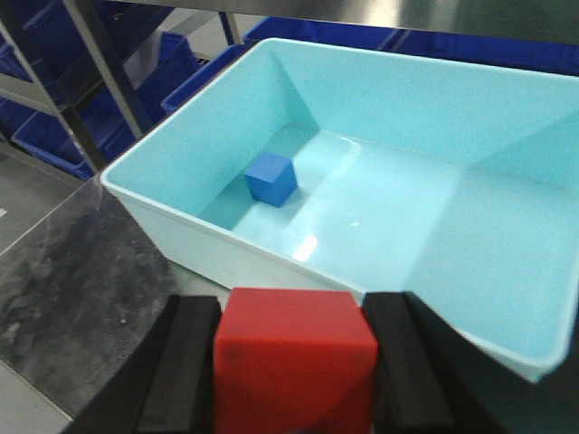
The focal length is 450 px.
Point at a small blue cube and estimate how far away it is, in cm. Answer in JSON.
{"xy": [270, 178], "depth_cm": 40.5}
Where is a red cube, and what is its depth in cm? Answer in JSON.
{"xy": [295, 362], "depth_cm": 8.9}
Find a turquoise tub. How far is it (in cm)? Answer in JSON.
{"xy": [407, 100], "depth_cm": 41.5}
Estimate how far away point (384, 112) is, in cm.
43.9
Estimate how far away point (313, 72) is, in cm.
45.4
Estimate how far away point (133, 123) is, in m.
0.991
